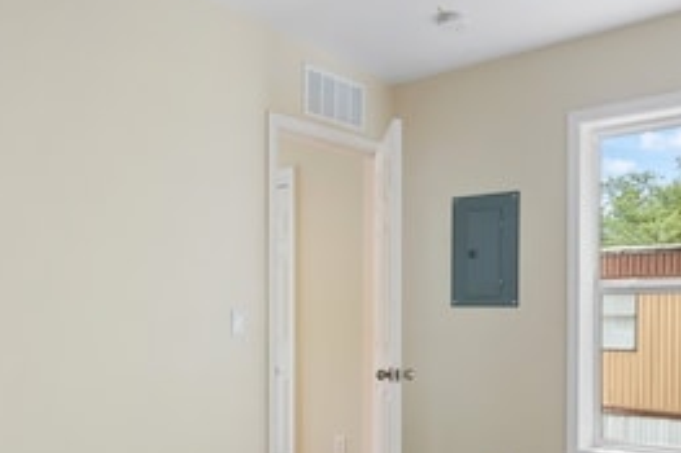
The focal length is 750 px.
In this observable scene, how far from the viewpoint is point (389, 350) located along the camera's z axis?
11.8 ft

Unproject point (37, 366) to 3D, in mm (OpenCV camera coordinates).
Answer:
(-1102, 518, 2703)

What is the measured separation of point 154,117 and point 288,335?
2.17 meters

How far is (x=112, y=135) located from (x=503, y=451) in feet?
8.20

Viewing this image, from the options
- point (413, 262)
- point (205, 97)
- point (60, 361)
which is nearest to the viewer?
point (60, 361)

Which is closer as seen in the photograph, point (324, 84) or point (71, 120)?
point (71, 120)

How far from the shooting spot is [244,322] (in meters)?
3.49

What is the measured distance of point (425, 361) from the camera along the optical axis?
14.0ft

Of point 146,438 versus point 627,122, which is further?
point 627,122

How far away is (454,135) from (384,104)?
1.63ft

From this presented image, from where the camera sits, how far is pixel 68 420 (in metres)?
2.78

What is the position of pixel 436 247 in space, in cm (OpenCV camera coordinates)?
(55, 13, 429)

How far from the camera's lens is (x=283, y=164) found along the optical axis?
506cm

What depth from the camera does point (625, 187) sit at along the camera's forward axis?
3697 mm

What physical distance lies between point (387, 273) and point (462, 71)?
1.29 m

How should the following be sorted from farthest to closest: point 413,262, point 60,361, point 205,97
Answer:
point 413,262
point 205,97
point 60,361

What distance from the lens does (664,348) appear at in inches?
137

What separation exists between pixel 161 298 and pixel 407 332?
171cm

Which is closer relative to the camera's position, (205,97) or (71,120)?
(71,120)

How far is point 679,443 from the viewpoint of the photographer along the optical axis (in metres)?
3.39

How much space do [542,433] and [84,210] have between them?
245cm

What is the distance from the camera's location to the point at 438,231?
4.29 metres

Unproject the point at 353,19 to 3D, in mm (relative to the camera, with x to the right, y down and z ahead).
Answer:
(65, -963, 3631)
